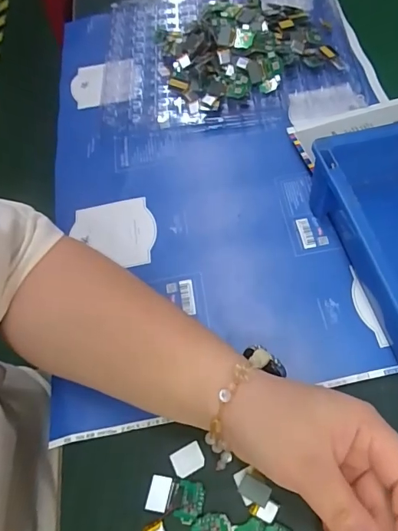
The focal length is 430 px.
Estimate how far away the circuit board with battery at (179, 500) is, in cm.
29.4
